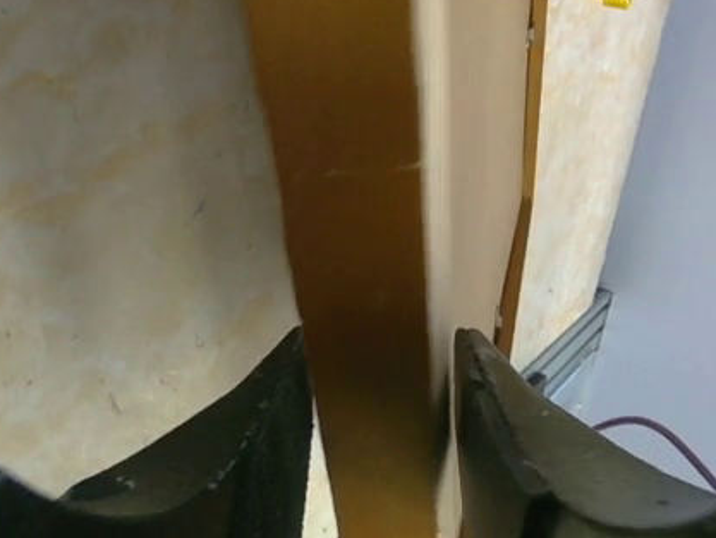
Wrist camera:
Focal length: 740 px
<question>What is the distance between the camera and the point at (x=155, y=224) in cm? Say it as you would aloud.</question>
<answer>twenty-four centimetres</answer>
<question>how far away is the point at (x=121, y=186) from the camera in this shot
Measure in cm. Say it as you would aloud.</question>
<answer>twenty-two centimetres</answer>
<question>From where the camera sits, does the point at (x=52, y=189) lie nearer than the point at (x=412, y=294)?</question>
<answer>no</answer>
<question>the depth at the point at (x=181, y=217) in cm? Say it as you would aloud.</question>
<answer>twenty-five centimetres</answer>
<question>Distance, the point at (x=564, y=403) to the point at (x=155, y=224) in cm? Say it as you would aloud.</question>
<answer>sixty-seven centimetres</answer>
